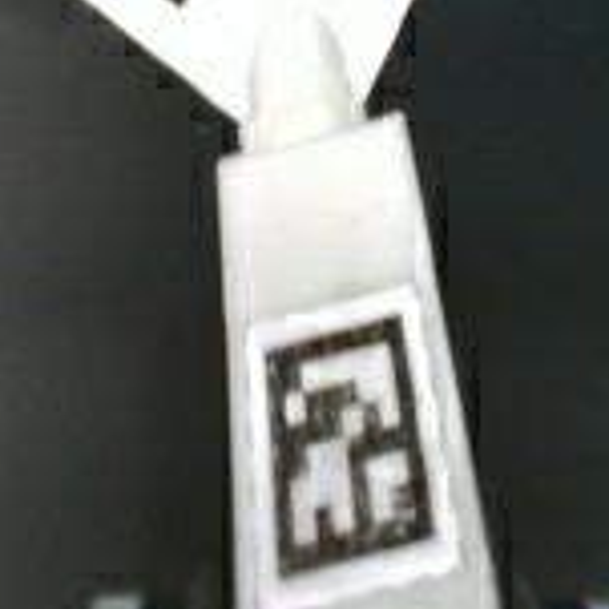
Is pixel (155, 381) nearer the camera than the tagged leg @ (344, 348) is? no
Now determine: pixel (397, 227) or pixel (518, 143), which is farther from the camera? pixel (518, 143)
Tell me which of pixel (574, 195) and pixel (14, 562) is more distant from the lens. pixel (574, 195)
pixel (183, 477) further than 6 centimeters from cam yes
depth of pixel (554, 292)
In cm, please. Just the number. 12.7
